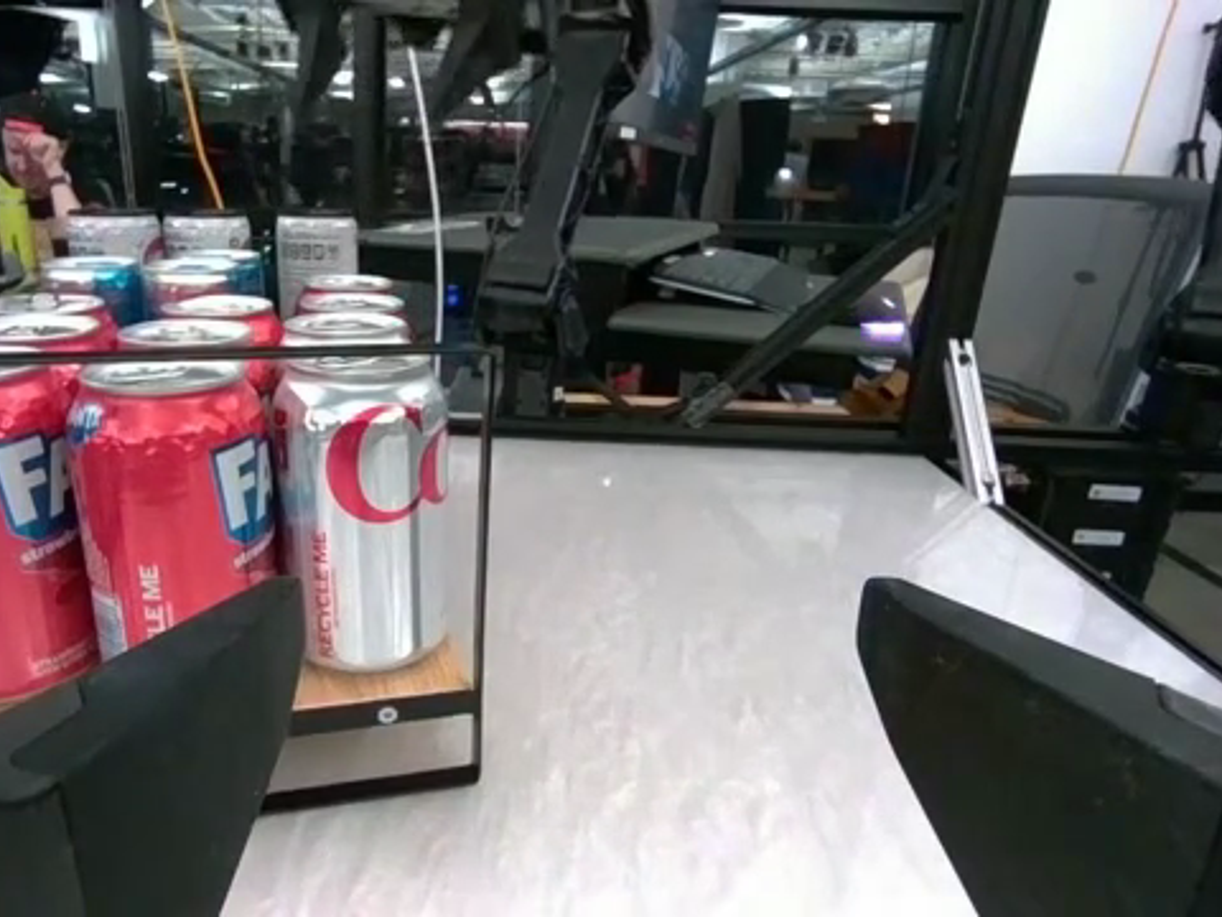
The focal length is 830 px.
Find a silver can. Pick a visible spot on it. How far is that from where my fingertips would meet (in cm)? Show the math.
Where the fingertips would meet: pixel (578, 612), depth ≈ 11.0 cm
Silver can: pixel (360, 408), depth ≈ 28.2 cm
Forward = object depth - fingertip depth = 28.2 - 11.0 = 17.2 cm
Right of the fingertips ≈ -5.8 cm
Down from the fingertips ≈ -3.9 cm
Distance = sqrt(forward^2 + right^2 + down^2) = sqrt(17.2^2 + (-5.8)^2 + (-3.9)^2) = 18.6 cm
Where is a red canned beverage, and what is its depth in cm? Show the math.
Position in the image: (169, 421)
Edges: (82, 513), (271, 485)
Size in the image = sqrt((271 - 82)^2 + (513 - 485)^2) = 191 px
Actual size ≈ 6.1 cm
Distance from the camera = focal length * actual size / size in the image = 830 * 6.1 / 191 = 26.5 cm
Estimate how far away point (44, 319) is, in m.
0.32
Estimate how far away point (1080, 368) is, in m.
1.14
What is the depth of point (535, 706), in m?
0.38
